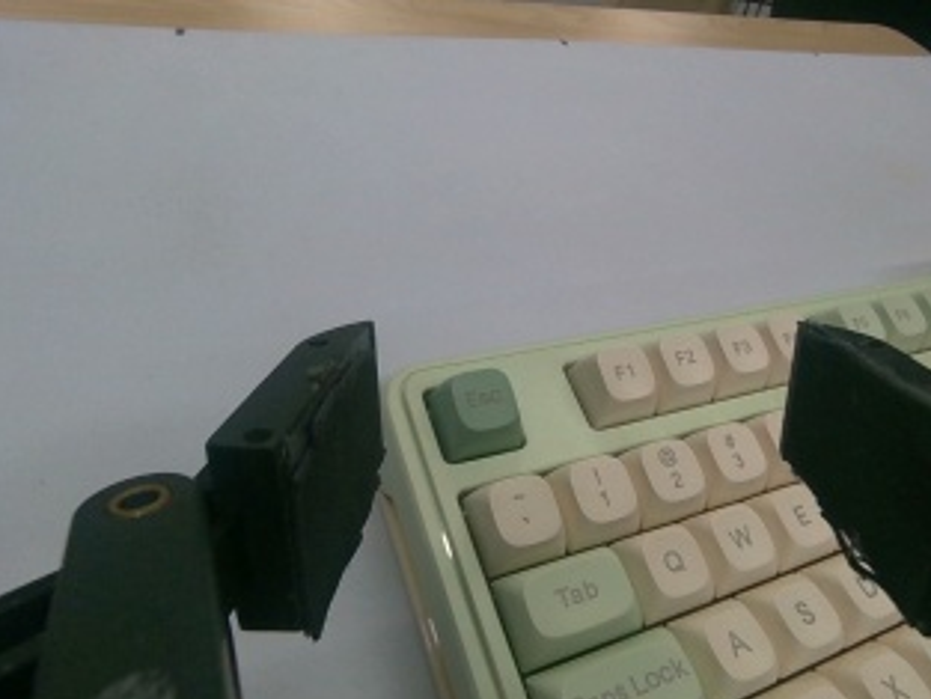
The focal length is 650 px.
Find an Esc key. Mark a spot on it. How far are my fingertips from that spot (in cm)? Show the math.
Where the fingertips would meet: at (576, 393), depth ≈ 11.2 cm
Esc key: at (474, 414), depth ≈ 14.0 cm
Forward = object depth - fingertip depth = 14.0 - 11.2 = 2.8 cm
Right of the fingertips ≈ -1.9 cm
Down from the fingertips ≈ 0.6 cm
Distance = sqrt(forward^2 + right^2 + down^2) = sqrt(2.8^2 + (-1.9)^2 + 0.6^2) = 3.4 cm
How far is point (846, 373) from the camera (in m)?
0.09
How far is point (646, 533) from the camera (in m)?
0.14
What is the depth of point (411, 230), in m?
0.23
